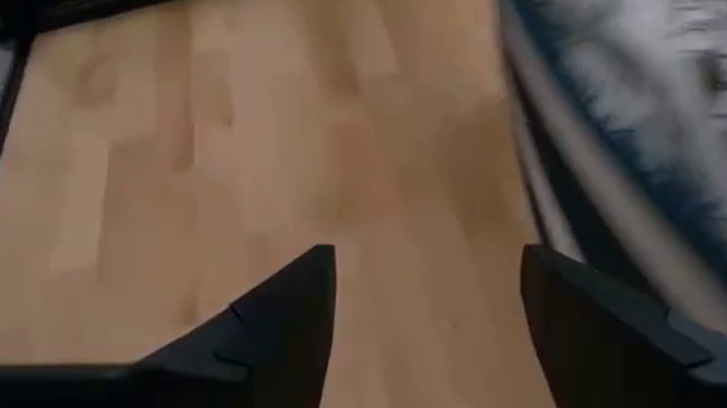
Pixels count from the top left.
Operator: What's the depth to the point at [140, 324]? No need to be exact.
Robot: Approximately 0.40 metres.
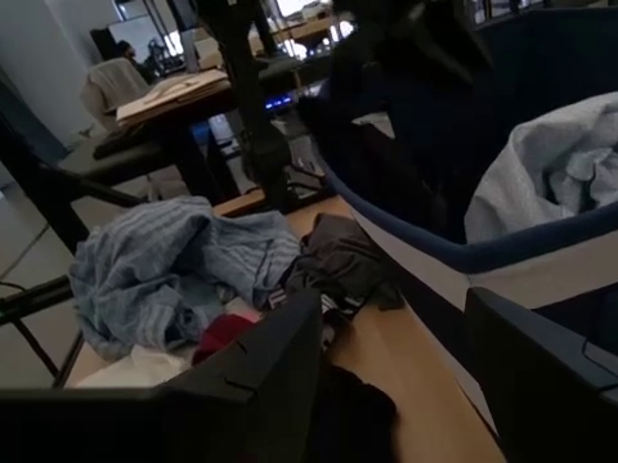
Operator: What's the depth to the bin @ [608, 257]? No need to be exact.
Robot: Approximately 0.13 metres.
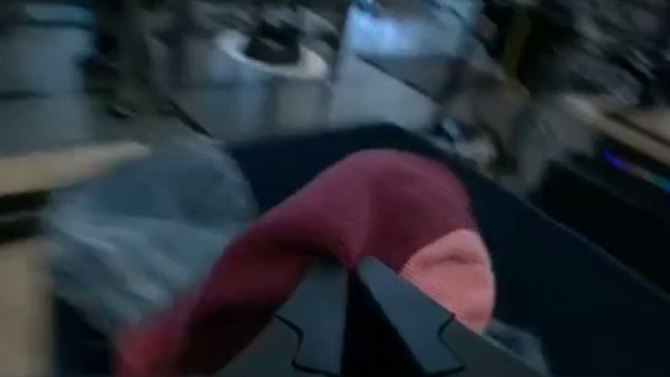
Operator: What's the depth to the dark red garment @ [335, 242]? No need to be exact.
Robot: Approximately 0.10 metres.
